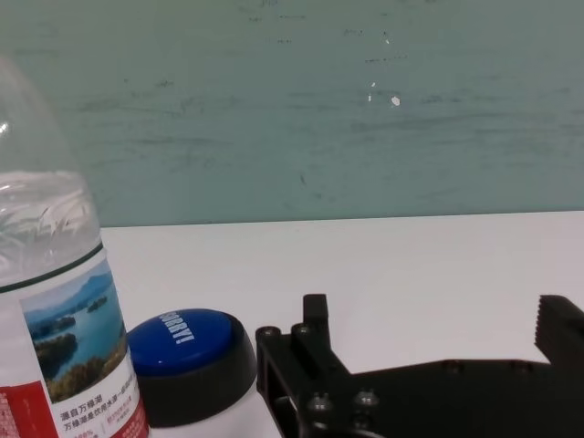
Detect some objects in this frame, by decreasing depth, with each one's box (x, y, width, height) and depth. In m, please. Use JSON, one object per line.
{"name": "blue push button", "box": [128, 309, 104, 68], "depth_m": 0.313}
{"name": "clear plastic water bottle", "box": [0, 58, 148, 380], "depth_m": 0.195}

